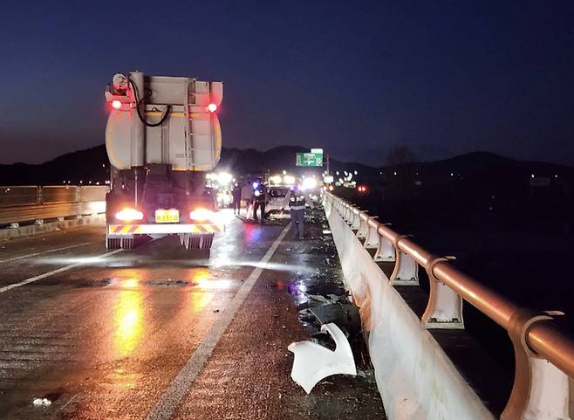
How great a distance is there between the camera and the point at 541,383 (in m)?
2.48

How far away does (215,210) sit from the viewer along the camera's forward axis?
13.9 metres

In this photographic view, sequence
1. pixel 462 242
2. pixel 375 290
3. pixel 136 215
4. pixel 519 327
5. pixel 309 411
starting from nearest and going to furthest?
pixel 519 327 → pixel 309 411 → pixel 375 290 → pixel 136 215 → pixel 462 242

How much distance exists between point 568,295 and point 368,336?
804 centimetres

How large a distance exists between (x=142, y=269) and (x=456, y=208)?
4319 centimetres

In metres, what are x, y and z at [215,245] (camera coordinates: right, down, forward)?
(-2.14, 1.06, 17.39)

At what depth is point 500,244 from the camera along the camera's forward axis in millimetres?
24578

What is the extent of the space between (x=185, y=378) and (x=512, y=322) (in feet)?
12.0

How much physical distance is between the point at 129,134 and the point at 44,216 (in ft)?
39.5

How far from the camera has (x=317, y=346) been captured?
5.84m

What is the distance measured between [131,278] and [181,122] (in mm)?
4066

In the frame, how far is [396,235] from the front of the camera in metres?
6.27

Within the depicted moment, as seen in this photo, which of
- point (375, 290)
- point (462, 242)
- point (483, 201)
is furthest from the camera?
point (483, 201)

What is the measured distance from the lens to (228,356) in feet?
20.5

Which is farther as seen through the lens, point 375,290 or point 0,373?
point 375,290

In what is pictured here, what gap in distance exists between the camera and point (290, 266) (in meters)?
13.2

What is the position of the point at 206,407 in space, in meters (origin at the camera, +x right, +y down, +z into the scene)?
(-0.67, 1.63, 4.82)

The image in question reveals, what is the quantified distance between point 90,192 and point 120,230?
1682cm

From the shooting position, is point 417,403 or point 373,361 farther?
point 373,361

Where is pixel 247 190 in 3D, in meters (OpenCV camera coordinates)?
(-1.89, -0.92, 27.92)

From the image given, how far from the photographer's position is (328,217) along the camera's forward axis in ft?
95.0

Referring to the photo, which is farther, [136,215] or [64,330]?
[136,215]

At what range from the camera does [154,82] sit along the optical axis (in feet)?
43.9
